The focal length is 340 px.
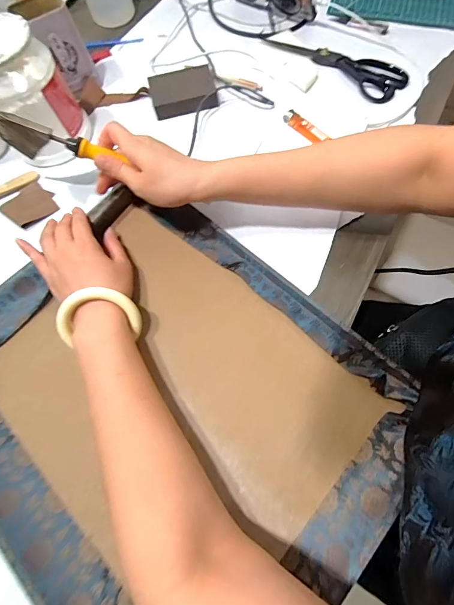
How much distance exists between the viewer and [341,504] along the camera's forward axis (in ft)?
1.009

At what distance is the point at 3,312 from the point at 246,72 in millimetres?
480

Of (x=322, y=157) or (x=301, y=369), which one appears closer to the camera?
(x=322, y=157)

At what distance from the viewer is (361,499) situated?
304 mm

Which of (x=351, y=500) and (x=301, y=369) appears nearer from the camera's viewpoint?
(x=351, y=500)

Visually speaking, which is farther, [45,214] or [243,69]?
[243,69]

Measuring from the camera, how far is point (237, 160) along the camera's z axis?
13.13 inches

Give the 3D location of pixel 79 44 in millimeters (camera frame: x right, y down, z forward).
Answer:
(-214, -377, 484)

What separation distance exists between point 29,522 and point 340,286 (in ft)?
1.243

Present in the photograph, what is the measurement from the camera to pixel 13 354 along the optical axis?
38.9 cm

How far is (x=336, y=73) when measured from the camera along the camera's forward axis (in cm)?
50.1

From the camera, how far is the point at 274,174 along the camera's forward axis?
1.081 feet

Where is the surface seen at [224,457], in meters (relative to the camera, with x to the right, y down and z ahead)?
(-0.001, 0.147, 0.335)

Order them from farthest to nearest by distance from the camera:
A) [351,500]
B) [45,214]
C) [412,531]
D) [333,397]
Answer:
[45,214] > [333,397] > [351,500] > [412,531]

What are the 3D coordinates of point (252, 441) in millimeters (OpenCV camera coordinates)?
(27, 135, 341)

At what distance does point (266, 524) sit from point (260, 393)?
0.366ft

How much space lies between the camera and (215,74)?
0.517 m

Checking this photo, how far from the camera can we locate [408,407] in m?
0.321

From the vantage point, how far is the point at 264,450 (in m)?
0.337

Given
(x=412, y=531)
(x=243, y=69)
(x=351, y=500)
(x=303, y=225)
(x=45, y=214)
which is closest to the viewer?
(x=412, y=531)

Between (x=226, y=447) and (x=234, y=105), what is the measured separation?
467 millimetres

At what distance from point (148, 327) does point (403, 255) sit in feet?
3.485

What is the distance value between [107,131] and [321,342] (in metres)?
0.324
